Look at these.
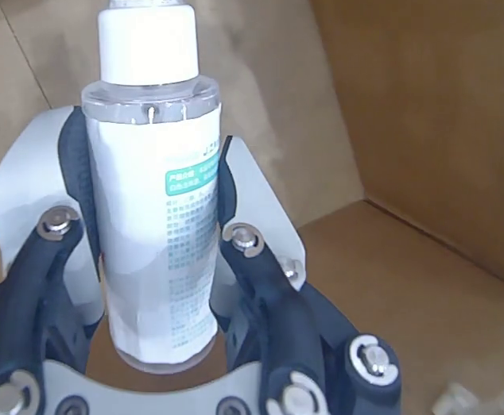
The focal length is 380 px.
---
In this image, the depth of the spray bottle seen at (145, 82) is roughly 9 centimeters.
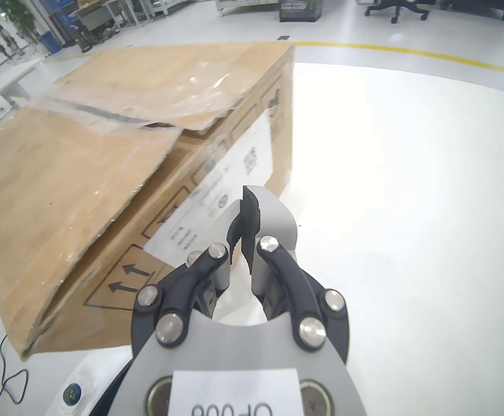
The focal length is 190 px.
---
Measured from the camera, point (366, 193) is 24 centimeters away.
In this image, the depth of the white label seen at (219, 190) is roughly 14 centimeters.
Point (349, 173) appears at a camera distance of 26 centimeters.
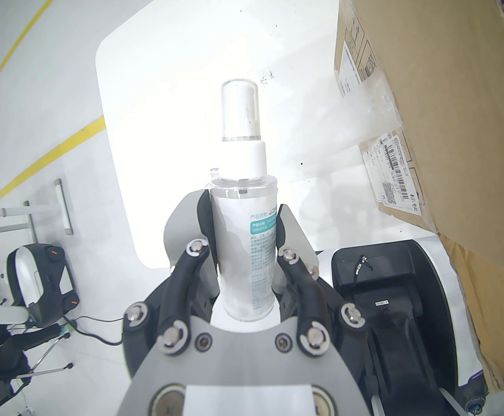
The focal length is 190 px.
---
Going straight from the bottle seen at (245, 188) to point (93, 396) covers 299 centimeters.
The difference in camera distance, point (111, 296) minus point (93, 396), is -28 centimeters.
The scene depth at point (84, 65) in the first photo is 20 centimeters.
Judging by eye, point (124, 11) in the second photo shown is 354 centimeters from the camera.
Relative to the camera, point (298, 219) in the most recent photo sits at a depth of 33 centimeters.
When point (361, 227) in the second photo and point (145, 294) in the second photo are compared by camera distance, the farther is point (361, 227) in the second photo.
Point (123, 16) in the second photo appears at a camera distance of 368 centimeters.
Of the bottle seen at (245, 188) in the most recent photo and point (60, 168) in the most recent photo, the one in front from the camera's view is the bottle seen at (245, 188) in the most recent photo.
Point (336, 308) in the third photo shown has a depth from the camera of 7 centimeters.
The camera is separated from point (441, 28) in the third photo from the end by 17 centimeters.
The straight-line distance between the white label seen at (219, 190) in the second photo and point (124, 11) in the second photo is 575 centimeters.
